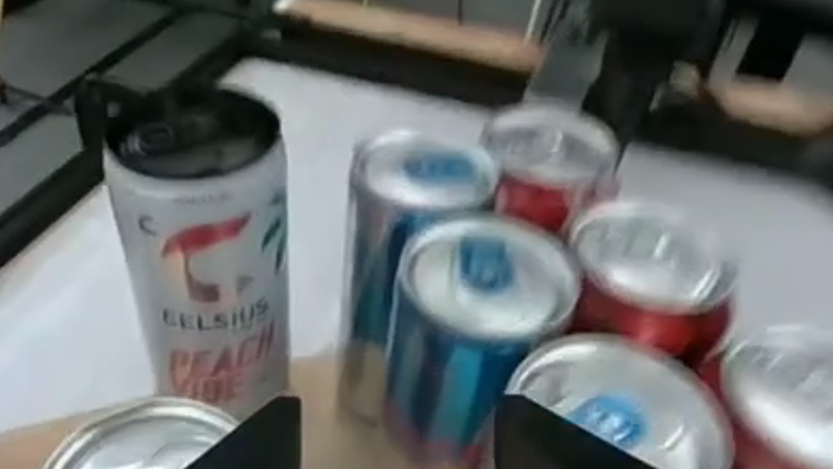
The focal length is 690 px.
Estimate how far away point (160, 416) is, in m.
0.167
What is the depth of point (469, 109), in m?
0.630
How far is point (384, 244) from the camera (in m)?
0.231
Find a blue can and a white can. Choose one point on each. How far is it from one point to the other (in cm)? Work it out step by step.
Blue can: pixel (486, 282), depth ≈ 19.9 cm
White can: pixel (192, 139), depth ≈ 20.7 cm
Difference in the image plane ≈ 9.7 cm
Depth difference = 20.7 − 19.9 = 0.8 cm
Distance = √(difference in the image plane² + depth difference²) = √(9.7² + 0.8²) = 9.7 cm
